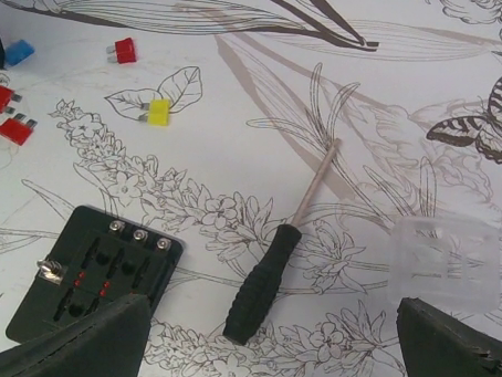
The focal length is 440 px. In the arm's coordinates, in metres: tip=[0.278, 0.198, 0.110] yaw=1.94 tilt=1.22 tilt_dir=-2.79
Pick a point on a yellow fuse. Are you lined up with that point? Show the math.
Yellow fuse: at (159, 107)
Spot straight below the gripper: (262, 348)
Gap right in the image ≈ -0.070 m
Gap up in the image ≈ 0.156 m
Image right, in the arm's axes = (cos(yaw), sin(yaw)) = (cos(1.94), sin(1.94)) = (-0.361, 0.933)
Image up, in the arm's axes = (-sin(yaw), cos(yaw)) = (-0.933, -0.361)
Move = gap right * image right + gap up * image up = -0.070 * (-0.361, 0.933) + 0.156 * (-0.933, -0.361) = (-0.120, -0.122) m
New position = tip + move = (0.278, 0.198) + (-0.120, -0.122) = (0.158, 0.076) m
Length of the move = sqrt((-0.120)^2 + (-0.122)^2) = 0.171 m
Lined up (within 0.02 m)? 0.171 >= 0.02, so no
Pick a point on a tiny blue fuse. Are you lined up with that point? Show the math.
Tiny blue fuse: at (19, 50)
Spot straight below the gripper: (262, 348)
Gap right in the image ≈ -0.169 m
Gap up in the image ≈ 0.200 m
Image right, in the arm's axes = (cos(yaw), sin(yaw)) = (cos(1.94), sin(1.94)) = (-0.361, 0.933)
Image up, in the arm's axes = (-sin(yaw), cos(yaw)) = (-0.933, -0.361)
Move = gap right * image right + gap up * image up = -0.169 * (-0.361, 0.933) + 0.200 * (-0.933, -0.361) = (-0.126, -0.230) m
New position = tip + move = (0.278, 0.198) + (-0.126, -0.230) = (0.152, -0.032) m
Length of the move = sqrt((-0.126)^2 + (-0.230)^2) = 0.262 m
Lined up (within 0.02 m)? 0.262 >= 0.02, so no
